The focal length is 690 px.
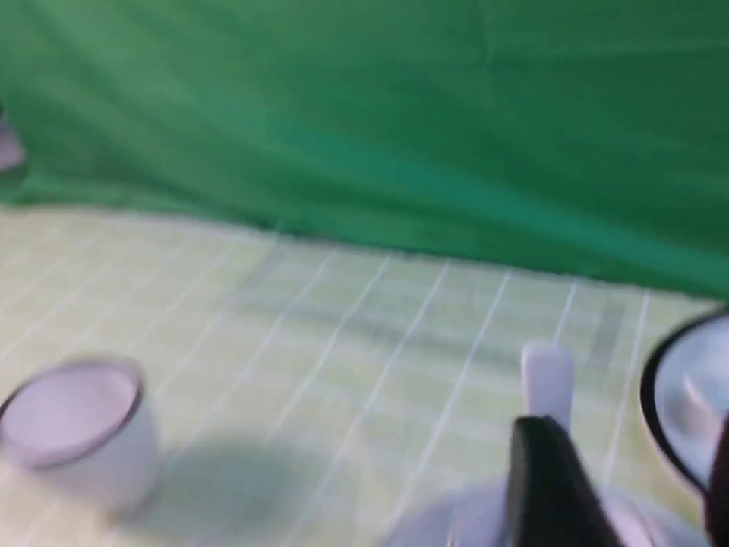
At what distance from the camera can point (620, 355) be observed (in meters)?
0.432

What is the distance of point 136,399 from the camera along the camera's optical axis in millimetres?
356

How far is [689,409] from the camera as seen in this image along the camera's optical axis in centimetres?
38.3

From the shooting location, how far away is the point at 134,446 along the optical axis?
354 mm

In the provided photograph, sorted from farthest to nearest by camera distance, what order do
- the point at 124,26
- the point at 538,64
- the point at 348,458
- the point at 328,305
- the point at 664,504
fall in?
the point at 124,26 > the point at 328,305 > the point at 538,64 > the point at 348,458 > the point at 664,504

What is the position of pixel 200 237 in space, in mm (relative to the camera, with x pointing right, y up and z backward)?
(-147, 32, -621)

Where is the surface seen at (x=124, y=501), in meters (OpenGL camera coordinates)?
(-0.127, -0.121, -0.369)

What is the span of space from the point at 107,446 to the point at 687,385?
1.039 ft

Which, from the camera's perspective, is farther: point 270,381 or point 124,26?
point 124,26

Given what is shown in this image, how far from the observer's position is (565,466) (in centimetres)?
9.4

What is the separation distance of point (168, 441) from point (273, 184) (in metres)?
0.241

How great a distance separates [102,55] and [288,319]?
28.3 centimetres

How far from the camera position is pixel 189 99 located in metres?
0.574

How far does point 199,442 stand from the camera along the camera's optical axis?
42.6cm

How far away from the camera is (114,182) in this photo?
0.674 m

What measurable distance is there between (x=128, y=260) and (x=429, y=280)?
10.57 inches

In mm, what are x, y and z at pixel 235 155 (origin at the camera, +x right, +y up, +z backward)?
(-108, 99, -586)

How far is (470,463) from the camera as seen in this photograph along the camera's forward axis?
0.384 metres

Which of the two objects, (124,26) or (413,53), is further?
(124,26)

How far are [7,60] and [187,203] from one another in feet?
0.678

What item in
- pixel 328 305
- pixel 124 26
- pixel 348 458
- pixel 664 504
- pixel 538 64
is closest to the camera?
pixel 664 504

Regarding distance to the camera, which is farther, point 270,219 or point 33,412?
point 270,219

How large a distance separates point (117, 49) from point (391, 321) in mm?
323
